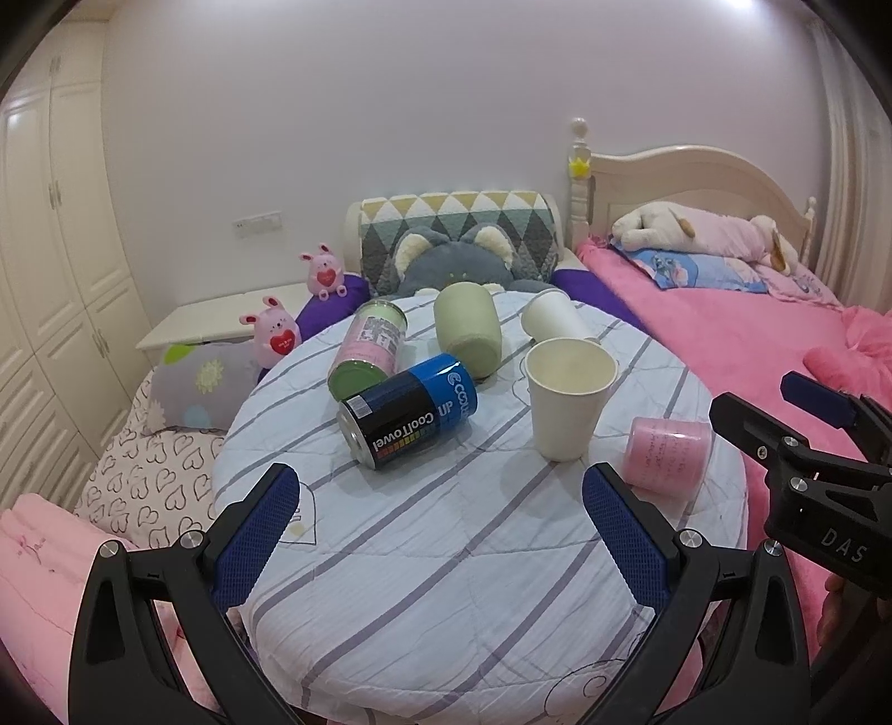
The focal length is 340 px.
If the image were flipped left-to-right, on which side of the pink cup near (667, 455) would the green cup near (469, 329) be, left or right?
right

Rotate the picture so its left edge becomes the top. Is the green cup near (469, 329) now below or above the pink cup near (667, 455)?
above

